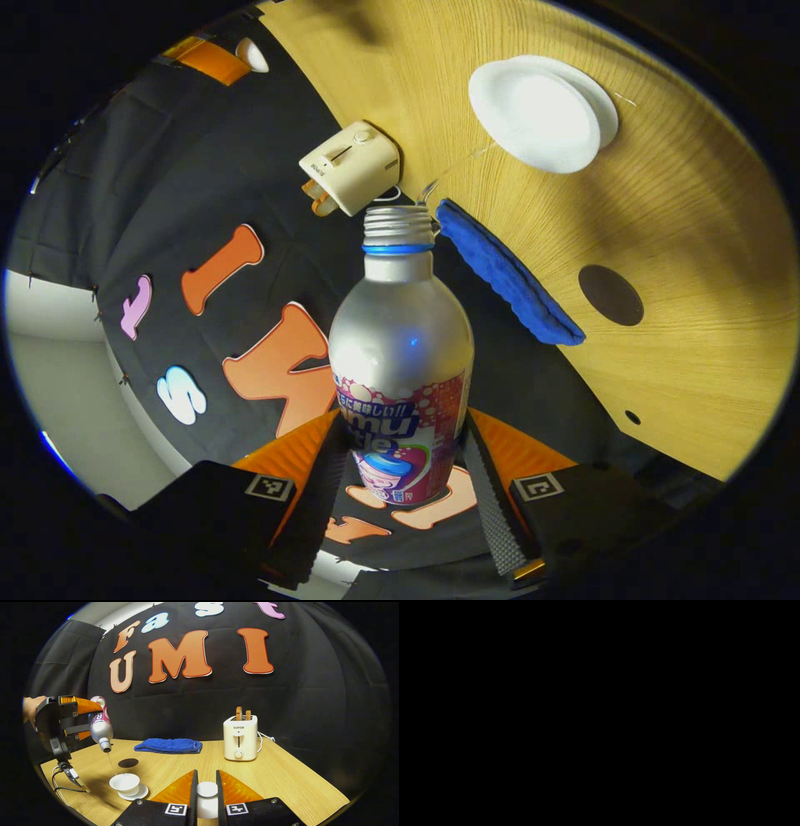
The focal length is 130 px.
What depth would a depth sensor at the camera report for the white teacup lid at (207, 789)?
[A] 21.4 cm
[B] 84.7 cm
[C] 42.6 cm
[D] 10.8 cm
D
Would you say the folded blue cloth at (169, 745) sits under 110 cm away from the camera?
[A] Yes
[B] No
A
Along the optical axis, what's the offset from the cup at (126, 785) to the dark round coaster at (128, 763)?
[A] 24.0 cm
[B] 46.8 cm
A
In terms of depth, which comes first from the camera: the wooden table at (285, 791) or the cream toaster at (240, 737)?
[A] the cream toaster
[B] the wooden table
B
Work out how far the dark round coaster at (128, 763) is from the surface at (282, 721).
[A] 79.0 cm
[B] 125.5 cm
[C] 49.7 cm
A
Report the depth value at the surface at (260, 662).
[A] 35.1 cm
[B] 73.3 cm
[C] 50.7 cm
[D] 106.1 cm
C
Estimate how far from the lens the surface at (235, 732) is.
[A] 72.2 cm
[B] 39.6 cm
B
